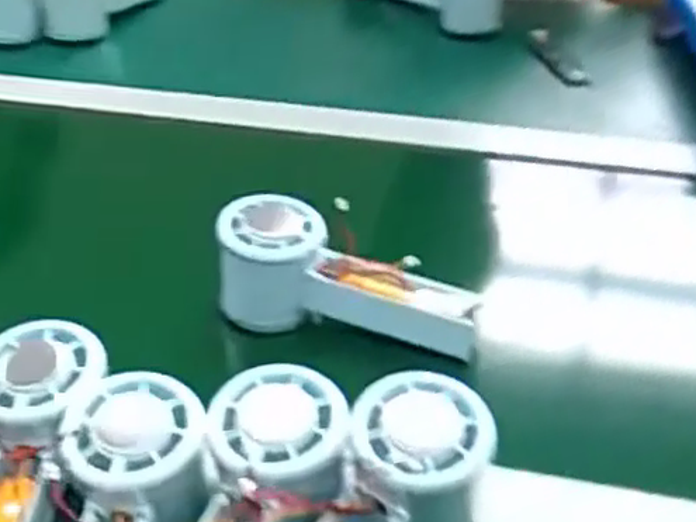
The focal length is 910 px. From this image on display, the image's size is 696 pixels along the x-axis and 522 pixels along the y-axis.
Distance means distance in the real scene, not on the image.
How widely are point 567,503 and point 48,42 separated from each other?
653 mm

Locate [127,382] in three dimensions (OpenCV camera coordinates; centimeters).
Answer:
(-9.4, 5.1, 38.2)

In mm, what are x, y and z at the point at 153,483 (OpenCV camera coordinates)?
(-76, 87, 352)

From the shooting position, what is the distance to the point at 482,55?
83.8 centimetres

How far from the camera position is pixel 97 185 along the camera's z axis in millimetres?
1017

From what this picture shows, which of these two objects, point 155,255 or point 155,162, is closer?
point 155,162

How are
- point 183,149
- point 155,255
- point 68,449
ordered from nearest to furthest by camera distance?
point 68,449
point 183,149
point 155,255

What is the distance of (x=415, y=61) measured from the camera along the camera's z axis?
877mm

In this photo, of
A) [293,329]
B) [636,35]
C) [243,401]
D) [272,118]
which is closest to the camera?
[243,401]

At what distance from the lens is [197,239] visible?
1.083m

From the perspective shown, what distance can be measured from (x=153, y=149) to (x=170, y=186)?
5.8 cm

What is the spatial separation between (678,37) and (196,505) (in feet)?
2.206

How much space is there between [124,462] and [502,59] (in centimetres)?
60.2

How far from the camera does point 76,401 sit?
382mm

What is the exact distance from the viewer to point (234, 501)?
1.187 feet

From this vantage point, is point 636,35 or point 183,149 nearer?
point 636,35

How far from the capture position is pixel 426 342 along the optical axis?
49.6cm

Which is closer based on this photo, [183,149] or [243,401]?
[243,401]

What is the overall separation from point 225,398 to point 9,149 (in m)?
0.715

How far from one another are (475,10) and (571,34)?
0.312 ft

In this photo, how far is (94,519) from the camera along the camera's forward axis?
1.161ft

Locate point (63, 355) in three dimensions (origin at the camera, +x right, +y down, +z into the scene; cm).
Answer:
(-12.7, 4.2, 40.1)

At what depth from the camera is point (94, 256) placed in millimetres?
1107
